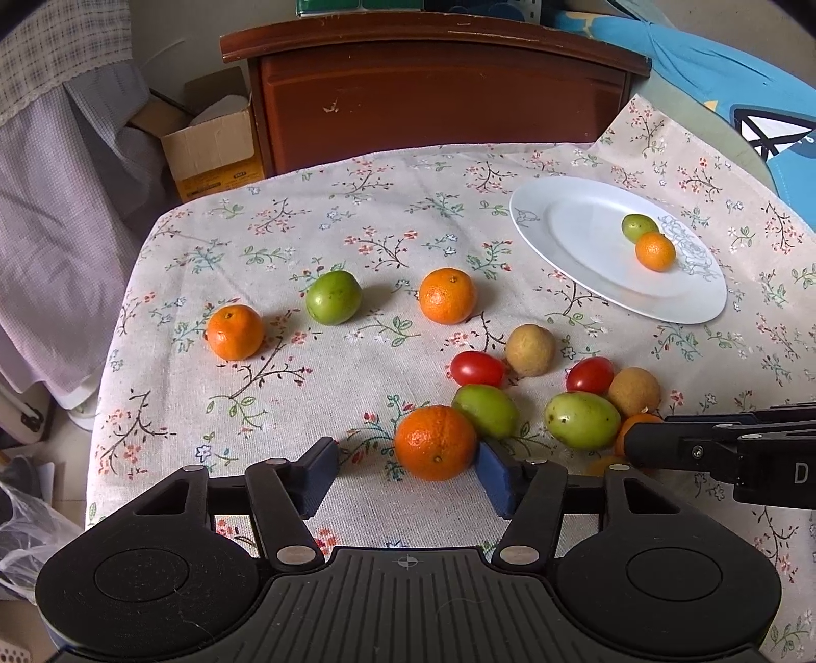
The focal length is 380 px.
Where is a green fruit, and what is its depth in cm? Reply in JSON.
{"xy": [334, 297], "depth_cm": 20.3}
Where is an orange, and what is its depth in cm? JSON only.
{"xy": [436, 442], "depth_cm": 14.4}
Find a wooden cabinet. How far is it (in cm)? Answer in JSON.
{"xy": [434, 97], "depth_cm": 32.7}
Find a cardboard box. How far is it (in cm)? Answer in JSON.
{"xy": [214, 148], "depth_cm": 39.4}
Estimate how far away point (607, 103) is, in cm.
36.3
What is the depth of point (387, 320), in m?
0.223
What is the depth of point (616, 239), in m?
0.282
